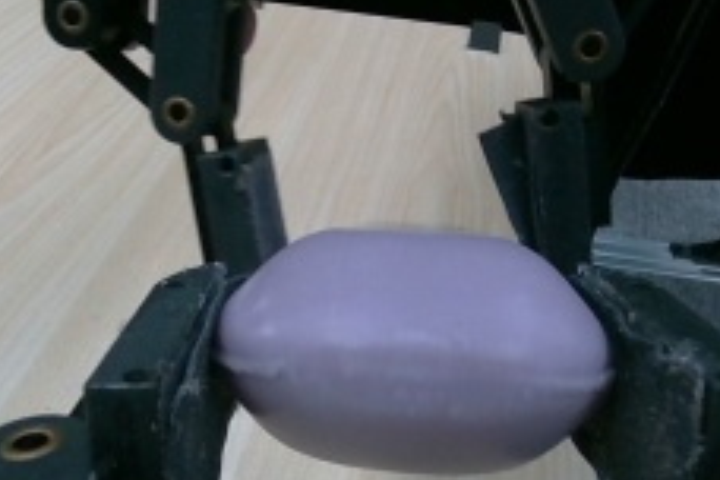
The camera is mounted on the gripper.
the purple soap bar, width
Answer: About 1.2 inches.
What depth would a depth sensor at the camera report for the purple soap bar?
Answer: About 3.0 inches.
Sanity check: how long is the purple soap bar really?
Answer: About 1.8 inches.
